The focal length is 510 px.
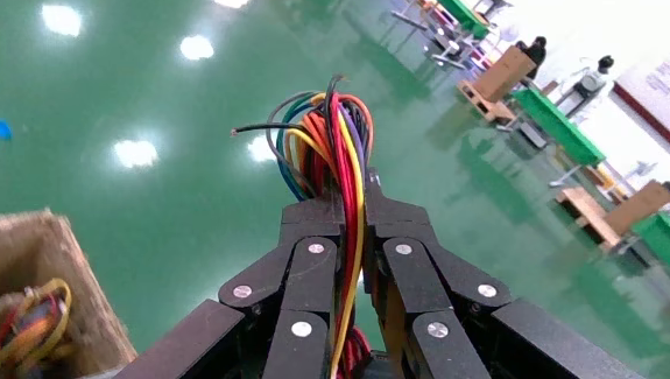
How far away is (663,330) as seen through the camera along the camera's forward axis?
4209mm

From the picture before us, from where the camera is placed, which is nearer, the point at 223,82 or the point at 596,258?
the point at 223,82

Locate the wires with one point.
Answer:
(332, 151)

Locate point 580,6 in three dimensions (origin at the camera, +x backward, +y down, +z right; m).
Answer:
(-6.189, -2.220, 2.975)

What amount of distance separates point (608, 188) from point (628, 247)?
710mm

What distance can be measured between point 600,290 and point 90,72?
3.847m

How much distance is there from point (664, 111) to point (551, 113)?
1518 mm

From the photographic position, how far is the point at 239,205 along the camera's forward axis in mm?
2135

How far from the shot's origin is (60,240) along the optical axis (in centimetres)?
42.4

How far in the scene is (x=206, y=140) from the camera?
2286mm

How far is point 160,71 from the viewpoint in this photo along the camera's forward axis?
241.0 cm

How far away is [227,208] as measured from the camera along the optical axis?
6.822 ft

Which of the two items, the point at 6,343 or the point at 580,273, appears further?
the point at 580,273

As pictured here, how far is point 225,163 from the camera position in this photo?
89.14 inches

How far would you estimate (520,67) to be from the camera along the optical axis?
17.750 feet

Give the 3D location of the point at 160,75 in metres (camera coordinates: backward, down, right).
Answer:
(-2.393, -0.548, -0.839)

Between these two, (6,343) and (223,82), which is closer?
(6,343)

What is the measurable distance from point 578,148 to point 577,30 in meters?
1.878
